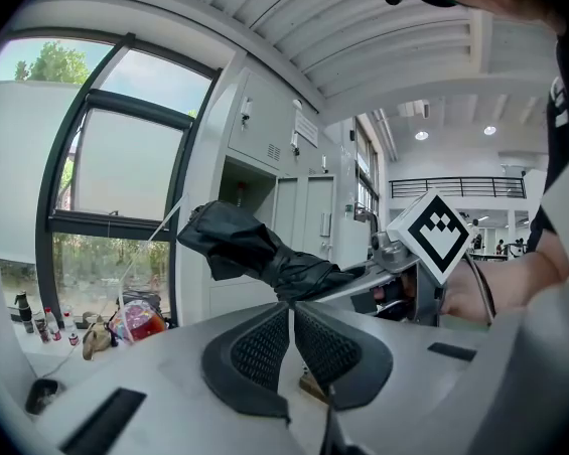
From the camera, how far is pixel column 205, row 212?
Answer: 0.135m.
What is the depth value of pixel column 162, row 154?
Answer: 0.897m.
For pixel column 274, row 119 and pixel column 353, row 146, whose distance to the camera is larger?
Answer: Pixel column 353, row 146.
